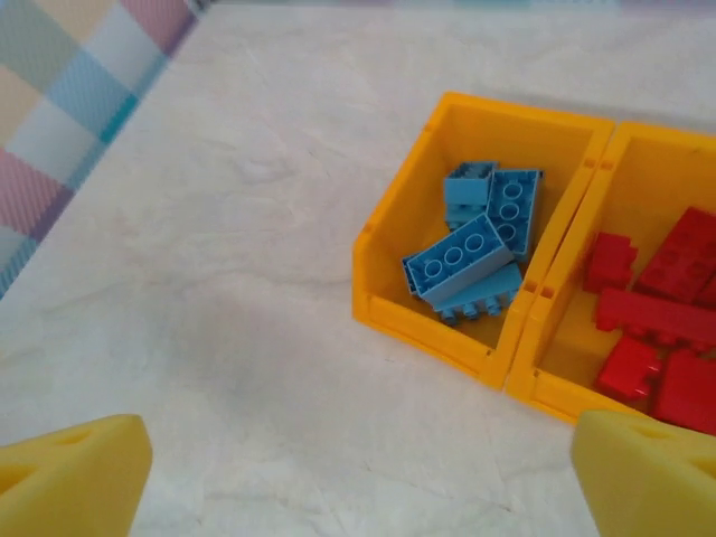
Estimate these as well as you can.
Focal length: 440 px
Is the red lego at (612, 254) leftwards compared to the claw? no
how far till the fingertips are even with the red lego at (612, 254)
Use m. Approximately 0.191 m.
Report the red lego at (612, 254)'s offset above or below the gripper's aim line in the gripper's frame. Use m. 0.043 m down.
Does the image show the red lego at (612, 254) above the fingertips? Yes.
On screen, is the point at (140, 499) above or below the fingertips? Below.
